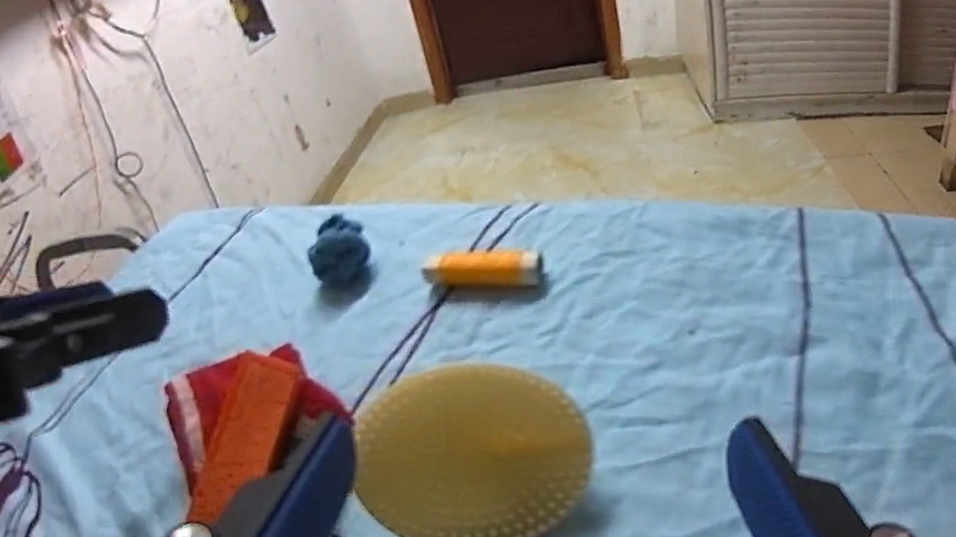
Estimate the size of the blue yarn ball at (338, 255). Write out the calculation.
True size ≈ 3.7 cm
Opposite edges: (324, 284), (355, 222)
Size in the image = √((355 − 324)² + (284 − 222)²) = 69 px
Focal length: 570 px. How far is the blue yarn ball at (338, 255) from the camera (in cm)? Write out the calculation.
Distance = focal length × true size / size in the image = 570 × 3.7 / 69 = 30.6 cm
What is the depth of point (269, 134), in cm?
168.9
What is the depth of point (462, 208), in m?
0.334
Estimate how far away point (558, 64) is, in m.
2.556
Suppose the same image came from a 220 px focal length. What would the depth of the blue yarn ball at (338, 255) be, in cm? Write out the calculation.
Distance = focal length × true size / size in the image = 220 × 3.7 / 69 = 11.8 cm
